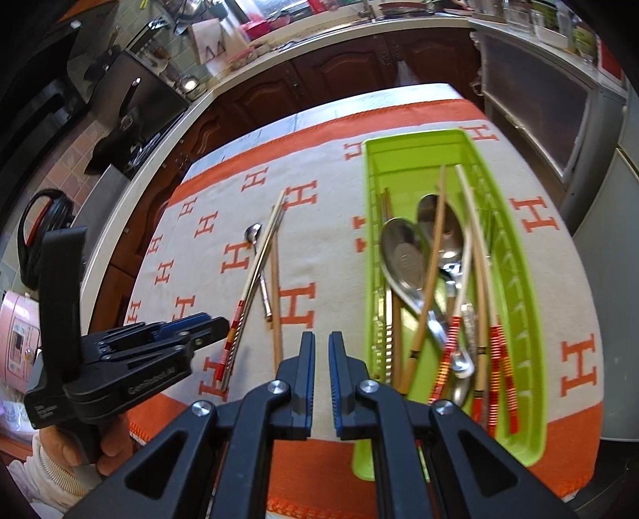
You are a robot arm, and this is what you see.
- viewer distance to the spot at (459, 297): 148 mm
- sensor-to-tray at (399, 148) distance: 231 mm
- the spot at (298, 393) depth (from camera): 77 mm
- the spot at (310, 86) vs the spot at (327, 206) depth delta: 475 mm
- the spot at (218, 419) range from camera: 66 mm
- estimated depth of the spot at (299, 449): 165 mm
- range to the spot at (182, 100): 680 mm
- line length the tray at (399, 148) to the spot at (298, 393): 255 mm
